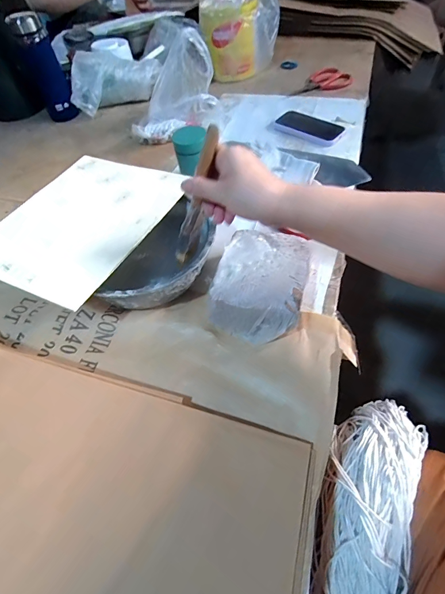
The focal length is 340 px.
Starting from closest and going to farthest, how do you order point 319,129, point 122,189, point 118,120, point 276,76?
point 122,189
point 319,129
point 118,120
point 276,76

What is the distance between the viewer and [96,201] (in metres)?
0.523

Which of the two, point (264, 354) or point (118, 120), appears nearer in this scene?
point (264, 354)

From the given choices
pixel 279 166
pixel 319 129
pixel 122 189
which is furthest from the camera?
pixel 319 129

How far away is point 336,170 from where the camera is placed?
652 millimetres

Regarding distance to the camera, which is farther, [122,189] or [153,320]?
[122,189]

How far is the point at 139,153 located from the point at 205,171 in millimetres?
472

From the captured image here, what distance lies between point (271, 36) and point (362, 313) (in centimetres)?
86.9

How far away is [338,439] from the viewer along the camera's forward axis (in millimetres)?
468

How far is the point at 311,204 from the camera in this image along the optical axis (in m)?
0.329

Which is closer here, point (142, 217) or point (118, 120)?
point (142, 217)

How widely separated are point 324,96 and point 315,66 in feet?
1.114

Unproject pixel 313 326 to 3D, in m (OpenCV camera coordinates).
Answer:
(0.118, 0.039, 0.439)

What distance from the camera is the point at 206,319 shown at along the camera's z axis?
18.17 inches

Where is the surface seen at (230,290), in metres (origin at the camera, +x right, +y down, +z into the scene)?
(0.010, -0.008, 0.416)

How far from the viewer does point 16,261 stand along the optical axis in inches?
17.93

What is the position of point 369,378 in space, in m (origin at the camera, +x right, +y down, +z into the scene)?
(0.495, 0.273, 1.128)

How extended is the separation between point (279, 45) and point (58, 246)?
1.106m

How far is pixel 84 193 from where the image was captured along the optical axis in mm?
540

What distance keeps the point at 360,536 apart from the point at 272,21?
116.6cm

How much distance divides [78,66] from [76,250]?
2.200 ft

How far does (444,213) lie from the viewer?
0.310 m

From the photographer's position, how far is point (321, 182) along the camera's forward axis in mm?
638
